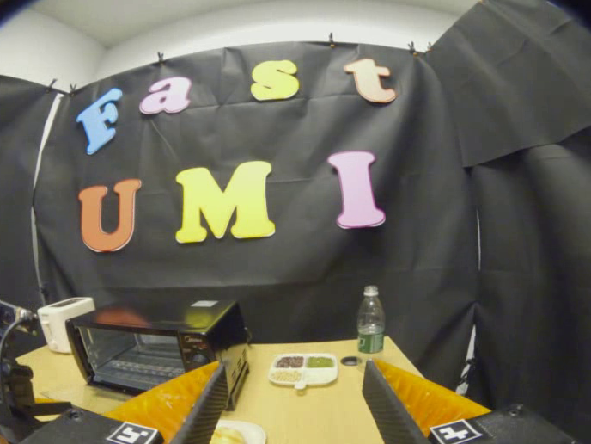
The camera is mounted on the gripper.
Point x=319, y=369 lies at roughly 20.3 inches from the camera.
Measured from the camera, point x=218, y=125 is 37.8 inches away.
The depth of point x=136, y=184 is 35.5 inches.
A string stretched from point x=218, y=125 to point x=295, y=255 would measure 24.6 inches.
